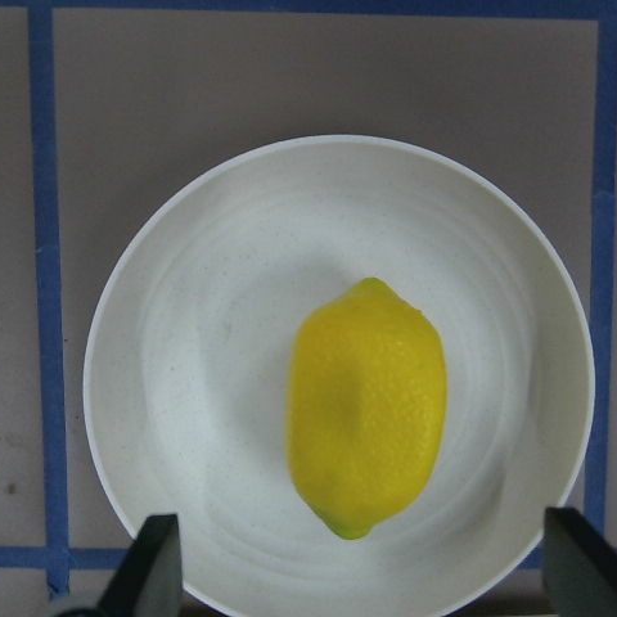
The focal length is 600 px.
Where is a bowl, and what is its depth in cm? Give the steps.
Pixel: (304, 217)
Opposite edges: (84, 375), (593, 375)
Size in pixels = 593 − 84 = 509 px
True size ≈ 19.5 cm
Depth = focal length × true size / size in pixels = 600 × 19.5 / 509 = 23.0 cm
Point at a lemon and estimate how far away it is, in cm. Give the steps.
Pixel: (366, 373)
Opposite edges: (362, 536), (371, 277)
Size in pixels = √((371 − 362)² + (536 − 277)²) = 259 px
True size ≈ 9.2 cm
Depth = focal length × true size / size in pixels = 600 × 9.2 / 259 = 21.3 cm
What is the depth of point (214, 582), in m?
0.241
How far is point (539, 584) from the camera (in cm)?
26.7
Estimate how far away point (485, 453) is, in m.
0.257
